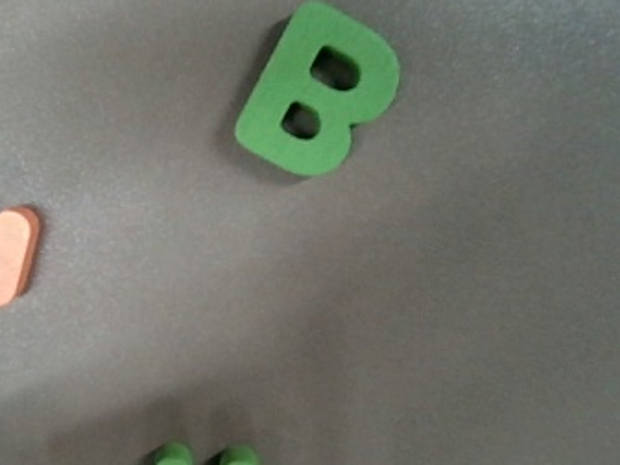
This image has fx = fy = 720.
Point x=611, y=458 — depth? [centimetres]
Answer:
~16.9 centimeters
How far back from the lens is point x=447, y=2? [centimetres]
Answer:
~15.0 centimeters
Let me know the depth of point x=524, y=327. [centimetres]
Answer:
~16.2 centimeters
